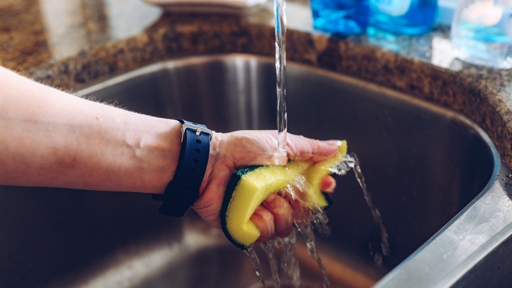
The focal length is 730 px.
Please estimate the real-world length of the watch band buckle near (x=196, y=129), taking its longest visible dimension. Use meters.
0.02 metres
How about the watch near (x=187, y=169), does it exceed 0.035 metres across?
no
